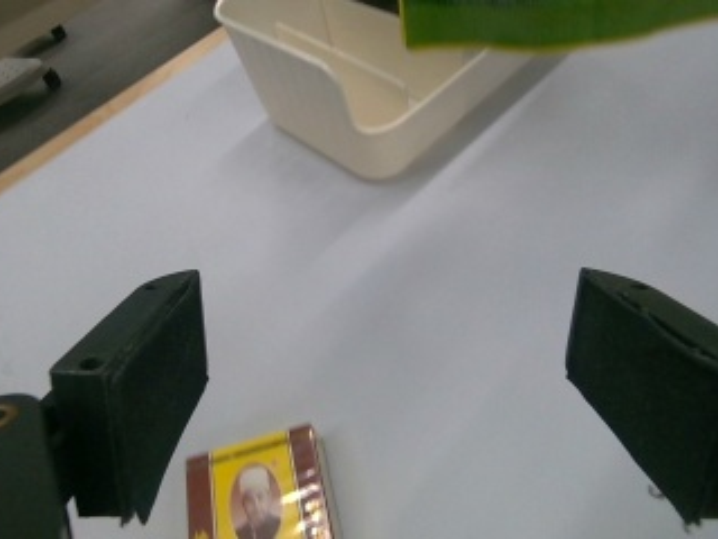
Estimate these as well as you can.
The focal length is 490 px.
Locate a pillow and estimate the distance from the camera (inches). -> not found
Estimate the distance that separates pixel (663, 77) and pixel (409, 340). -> 10.2 in
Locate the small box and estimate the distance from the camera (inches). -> (259, 497), 7.8 in
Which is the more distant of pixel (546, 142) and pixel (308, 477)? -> pixel (546, 142)
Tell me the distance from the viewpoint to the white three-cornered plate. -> white three-cornered plate not found
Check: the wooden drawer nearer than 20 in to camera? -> no wooden drawer in view
